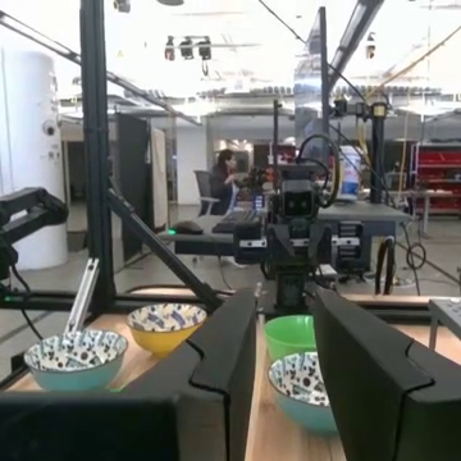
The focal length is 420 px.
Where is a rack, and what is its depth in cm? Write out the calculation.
Pixel: (441, 159)
Edges: (442, 144), (442, 213)
Apparent size = 213 - 144 = 69 px
True size ≈ 74.3 cm
Depth = focal length * true size / apparent size = 420 * 74.3 / 69 = 452.3 cm
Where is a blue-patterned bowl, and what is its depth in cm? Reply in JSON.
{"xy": [296, 378], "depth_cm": 48.5}
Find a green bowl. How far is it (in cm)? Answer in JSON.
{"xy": [290, 331], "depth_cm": 59.5}
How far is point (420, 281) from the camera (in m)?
3.120
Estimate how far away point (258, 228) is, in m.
0.602
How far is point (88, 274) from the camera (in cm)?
74.6
